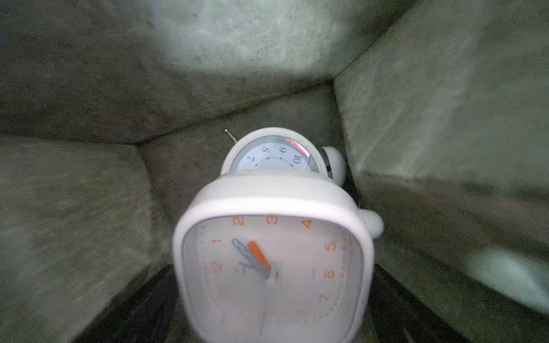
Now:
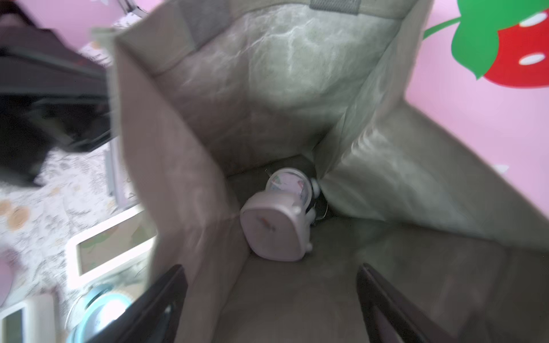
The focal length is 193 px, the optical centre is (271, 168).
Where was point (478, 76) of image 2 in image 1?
out of view
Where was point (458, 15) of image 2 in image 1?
out of view
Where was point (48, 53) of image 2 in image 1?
moved
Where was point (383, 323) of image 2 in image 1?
on the gripper
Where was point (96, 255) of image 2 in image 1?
out of view
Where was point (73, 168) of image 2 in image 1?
out of view
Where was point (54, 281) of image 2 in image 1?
out of view
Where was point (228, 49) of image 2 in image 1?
moved
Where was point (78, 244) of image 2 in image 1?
out of view
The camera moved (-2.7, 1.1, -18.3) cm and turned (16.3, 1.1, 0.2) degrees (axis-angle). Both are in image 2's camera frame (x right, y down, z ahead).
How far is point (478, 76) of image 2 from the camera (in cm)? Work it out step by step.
In image 1: out of view, so can't triangulate
Depth by eye ≈ 23.2 cm
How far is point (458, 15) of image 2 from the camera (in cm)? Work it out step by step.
In image 1: out of view, so can't triangulate
Depth by eye ≈ 20.4 cm
